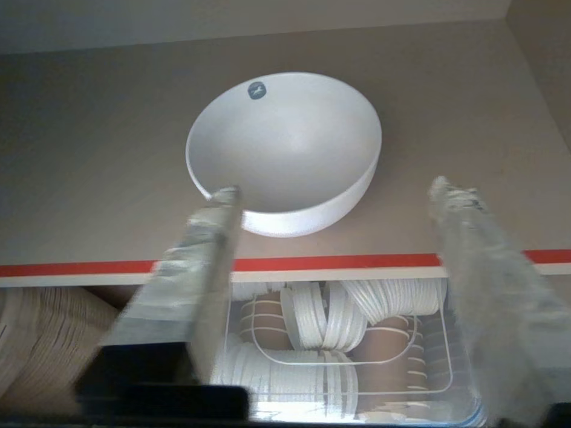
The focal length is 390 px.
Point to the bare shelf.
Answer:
(495, 210)

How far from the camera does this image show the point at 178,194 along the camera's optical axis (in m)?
0.312

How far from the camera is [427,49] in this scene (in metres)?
0.375

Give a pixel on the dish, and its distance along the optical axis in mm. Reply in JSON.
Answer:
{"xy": [283, 149], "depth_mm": 302}

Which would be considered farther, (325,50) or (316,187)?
(325,50)

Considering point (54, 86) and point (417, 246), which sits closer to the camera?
point (417, 246)

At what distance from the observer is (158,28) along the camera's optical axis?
0.418 meters

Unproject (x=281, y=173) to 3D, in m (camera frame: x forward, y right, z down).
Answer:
(0.290, -0.003, -0.029)

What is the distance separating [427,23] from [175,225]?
0.324m

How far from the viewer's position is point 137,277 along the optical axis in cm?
27.3

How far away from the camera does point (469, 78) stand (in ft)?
1.131

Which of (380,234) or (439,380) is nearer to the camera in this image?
(380,234)

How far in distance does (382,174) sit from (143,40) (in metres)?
0.309

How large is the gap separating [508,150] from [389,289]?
0.221 metres

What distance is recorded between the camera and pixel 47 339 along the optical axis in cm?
39.1

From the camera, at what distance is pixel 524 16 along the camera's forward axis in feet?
1.057

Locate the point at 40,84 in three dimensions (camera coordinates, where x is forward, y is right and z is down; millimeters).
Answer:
(410, -250, -132)

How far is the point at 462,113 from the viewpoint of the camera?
0.322 metres

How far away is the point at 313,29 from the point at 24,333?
0.410 m
